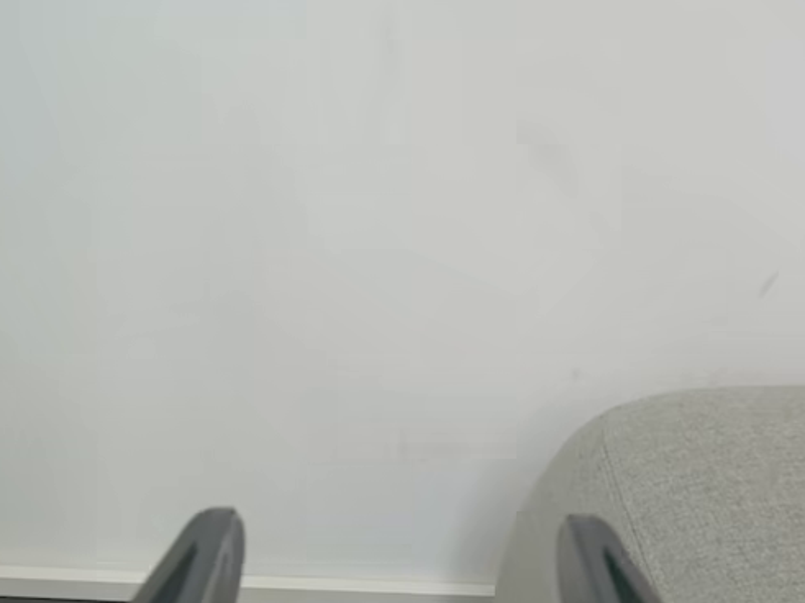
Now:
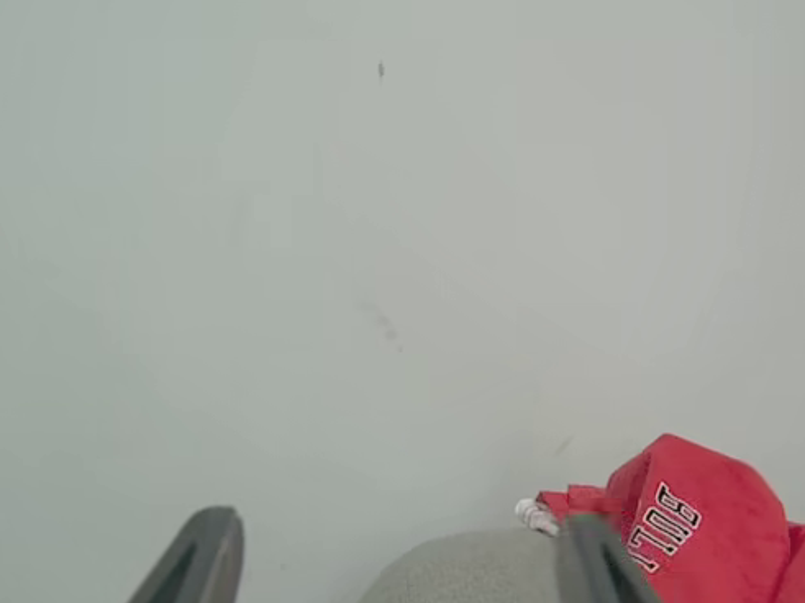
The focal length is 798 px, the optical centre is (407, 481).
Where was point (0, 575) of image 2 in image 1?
[168, 462]
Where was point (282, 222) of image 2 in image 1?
[442, 44]
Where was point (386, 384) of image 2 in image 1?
[562, 231]
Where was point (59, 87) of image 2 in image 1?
out of view
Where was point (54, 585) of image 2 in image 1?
[221, 471]
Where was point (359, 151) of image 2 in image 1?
out of view
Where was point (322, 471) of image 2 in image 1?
[491, 336]
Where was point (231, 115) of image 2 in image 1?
out of view
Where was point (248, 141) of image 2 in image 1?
out of view
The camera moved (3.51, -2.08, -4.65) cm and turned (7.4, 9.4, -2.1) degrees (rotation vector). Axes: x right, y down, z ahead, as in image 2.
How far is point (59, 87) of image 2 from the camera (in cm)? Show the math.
Same point in image 1: out of view, so can't triangulate
Estimated depth ≈ 49.7 cm
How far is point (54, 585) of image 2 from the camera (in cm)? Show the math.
Same point in image 1: (221, 471)
Lens distortion: small
With the camera's turn undone = (221, 471) rotated by (-7.4, -9.4, 2.1) degrees = (73, 567)
Parallax in x = 73 − 54 = 19 px
Pixels from centre = 73 − 407 = -334 px
Depth = (focal length × move right − pixels from centre × move ahead) ÷ parallax = (798 × 3.51 − (-334) × (-4.65)) ÷ 19 = (2800.98 − 1553.1) ÷ 19 = 1247.88 ÷ 19 = 65.7 cm
